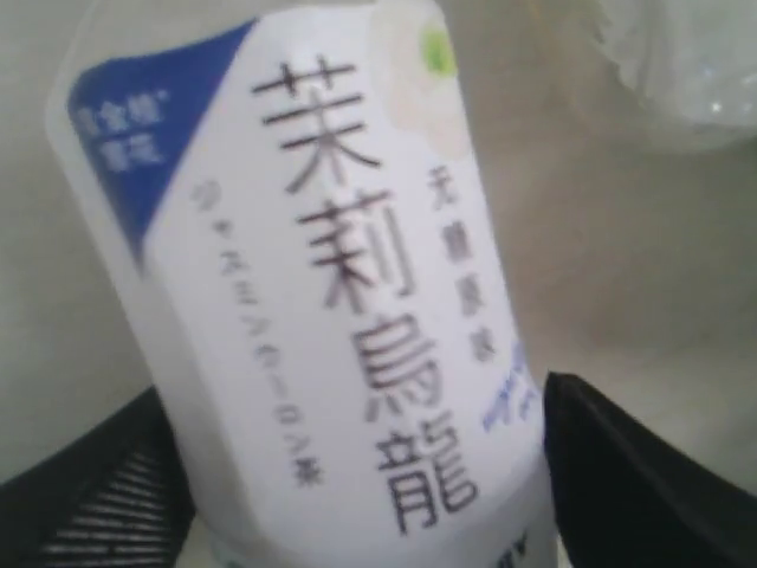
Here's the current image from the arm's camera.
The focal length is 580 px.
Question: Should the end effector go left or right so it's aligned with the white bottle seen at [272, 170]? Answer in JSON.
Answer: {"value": "left"}

